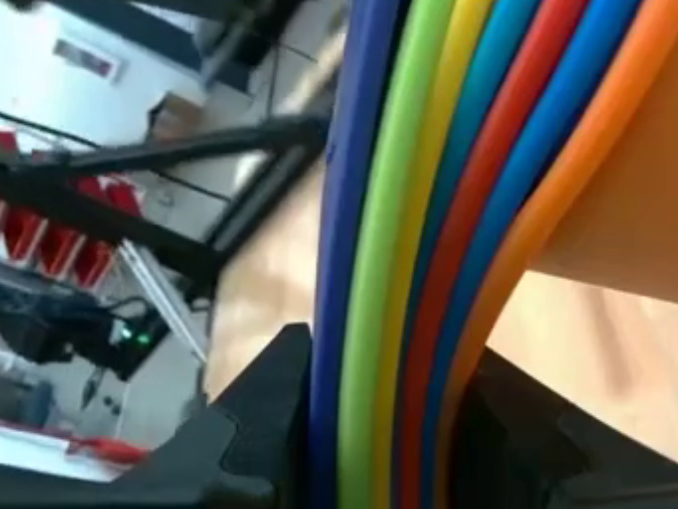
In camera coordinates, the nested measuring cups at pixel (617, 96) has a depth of 6.6 cm.
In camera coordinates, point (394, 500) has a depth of 8.2 cm.
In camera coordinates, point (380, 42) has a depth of 6.7 cm.
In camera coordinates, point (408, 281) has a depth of 7.2 cm.
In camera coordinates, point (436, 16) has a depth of 6.5 cm.
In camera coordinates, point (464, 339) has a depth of 7.7 cm.
